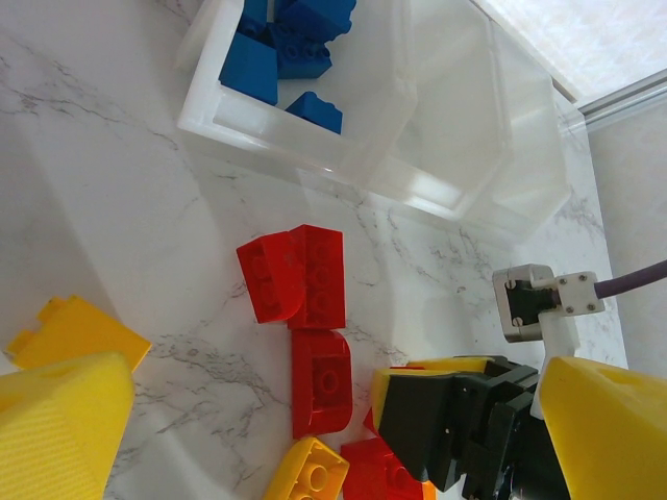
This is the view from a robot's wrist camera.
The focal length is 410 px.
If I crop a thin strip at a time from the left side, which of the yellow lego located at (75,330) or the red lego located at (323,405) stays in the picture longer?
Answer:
the red lego
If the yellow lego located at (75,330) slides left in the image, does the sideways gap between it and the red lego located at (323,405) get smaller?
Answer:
no
